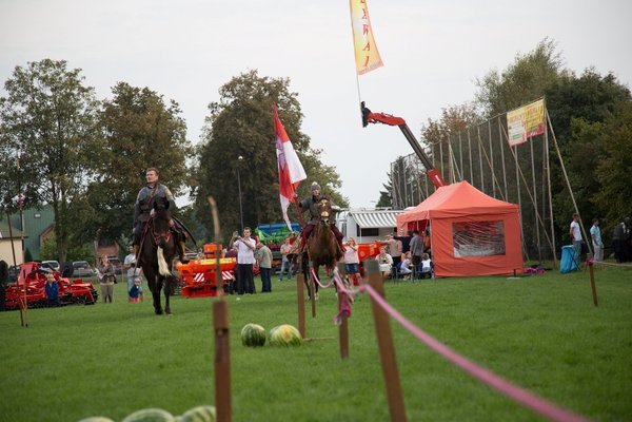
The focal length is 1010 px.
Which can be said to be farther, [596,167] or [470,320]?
[596,167]

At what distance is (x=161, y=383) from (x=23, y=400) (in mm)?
1392

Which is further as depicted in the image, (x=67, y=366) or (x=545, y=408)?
(x=67, y=366)

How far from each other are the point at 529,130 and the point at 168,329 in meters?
24.5

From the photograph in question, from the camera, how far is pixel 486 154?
1839 inches

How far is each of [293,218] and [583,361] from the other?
64480mm

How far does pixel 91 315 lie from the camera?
25.0 meters

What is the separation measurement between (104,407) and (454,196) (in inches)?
1161

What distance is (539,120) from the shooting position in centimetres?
3794

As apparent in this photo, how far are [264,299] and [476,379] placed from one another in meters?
17.8

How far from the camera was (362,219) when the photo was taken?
53469mm

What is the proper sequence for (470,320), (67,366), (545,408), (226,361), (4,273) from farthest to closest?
(4,273), (470,320), (67,366), (226,361), (545,408)

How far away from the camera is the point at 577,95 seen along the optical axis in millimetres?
64938

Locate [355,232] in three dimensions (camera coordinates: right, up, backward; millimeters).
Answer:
(2102, -1149, -53625)

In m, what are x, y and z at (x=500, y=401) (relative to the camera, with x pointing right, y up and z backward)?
(1.55, -1.59, -8.43)

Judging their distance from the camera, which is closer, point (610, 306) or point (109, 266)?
point (610, 306)

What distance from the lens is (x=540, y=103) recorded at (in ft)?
124

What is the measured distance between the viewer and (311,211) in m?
23.7

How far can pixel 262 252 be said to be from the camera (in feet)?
117

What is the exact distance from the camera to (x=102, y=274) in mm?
36250

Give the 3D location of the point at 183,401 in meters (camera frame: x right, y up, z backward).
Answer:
(-1.20, -1.73, -9.15)

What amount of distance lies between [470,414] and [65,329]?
1354cm

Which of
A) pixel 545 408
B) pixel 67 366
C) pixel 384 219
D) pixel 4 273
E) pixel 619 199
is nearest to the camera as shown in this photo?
pixel 545 408
